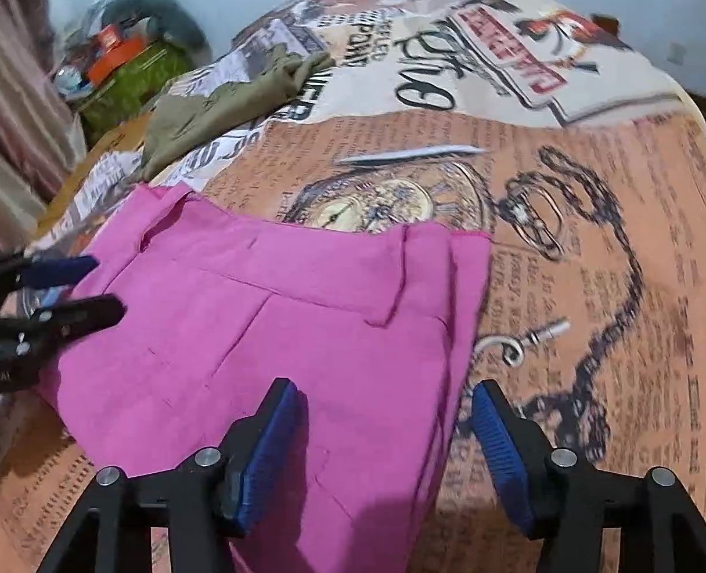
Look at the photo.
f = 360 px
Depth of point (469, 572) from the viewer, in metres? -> Around 0.08 metres.
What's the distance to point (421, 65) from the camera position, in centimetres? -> Around 32 centimetres.
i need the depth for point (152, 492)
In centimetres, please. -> Around 6 centimetres.
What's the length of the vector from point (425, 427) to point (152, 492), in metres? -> Around 0.08 metres.
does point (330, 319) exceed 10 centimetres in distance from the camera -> Yes.
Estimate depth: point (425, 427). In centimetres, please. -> Around 11 centimetres.
